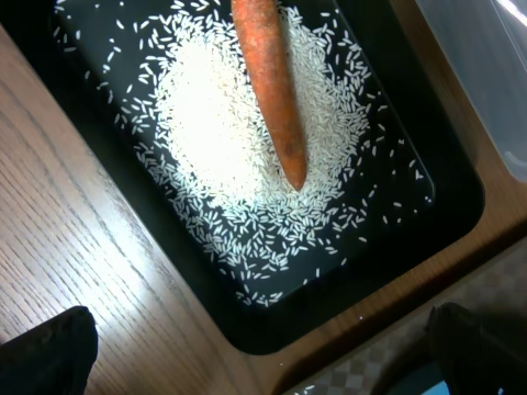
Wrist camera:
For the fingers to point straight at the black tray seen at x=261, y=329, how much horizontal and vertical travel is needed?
0.0 inches to the right and 4.8 inches down should do it.
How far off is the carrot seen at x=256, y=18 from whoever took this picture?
8.0 inches.
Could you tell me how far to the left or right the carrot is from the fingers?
0.1 inches to the left, more or less.
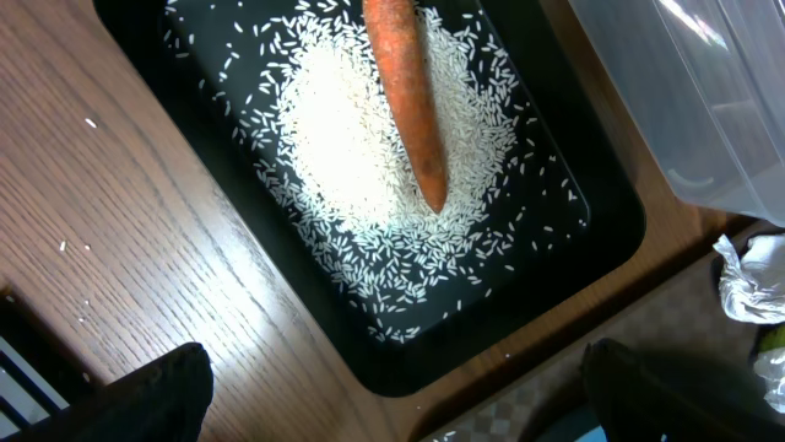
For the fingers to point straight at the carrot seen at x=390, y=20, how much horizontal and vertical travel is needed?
0.1 inches to the left and 3.0 inches up should do it.
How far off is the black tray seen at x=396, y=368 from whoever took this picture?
9.9 inches.
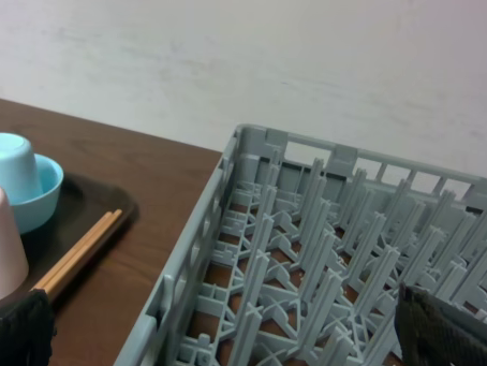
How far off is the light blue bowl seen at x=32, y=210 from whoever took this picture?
13.3 inches.
